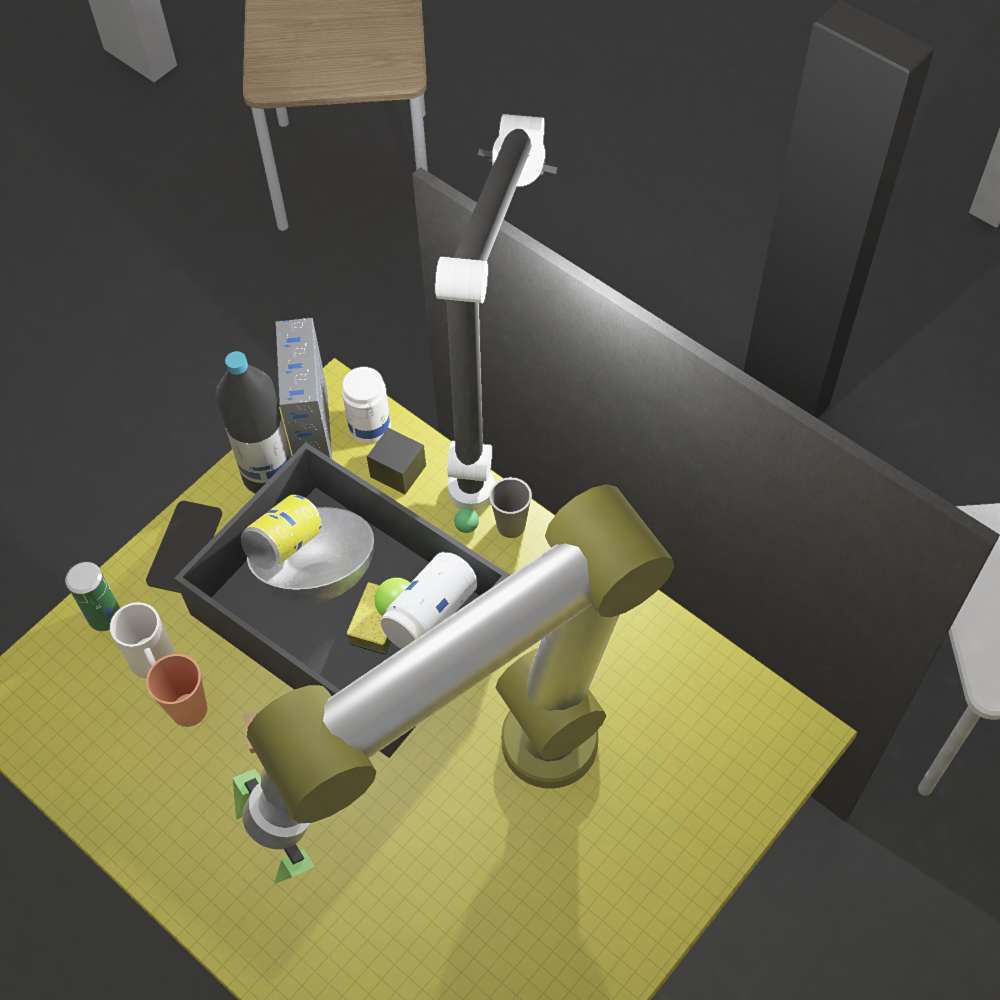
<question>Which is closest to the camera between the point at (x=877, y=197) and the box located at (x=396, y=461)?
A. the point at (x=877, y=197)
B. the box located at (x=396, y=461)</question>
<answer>B.</answer>
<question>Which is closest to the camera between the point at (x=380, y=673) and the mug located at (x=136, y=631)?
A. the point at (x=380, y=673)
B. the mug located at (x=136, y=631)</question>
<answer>A.</answer>
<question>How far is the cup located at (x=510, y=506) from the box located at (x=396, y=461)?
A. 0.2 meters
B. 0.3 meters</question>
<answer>A.</answer>
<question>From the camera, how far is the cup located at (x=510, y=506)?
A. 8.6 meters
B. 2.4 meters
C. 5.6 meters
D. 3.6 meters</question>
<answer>B.</answer>
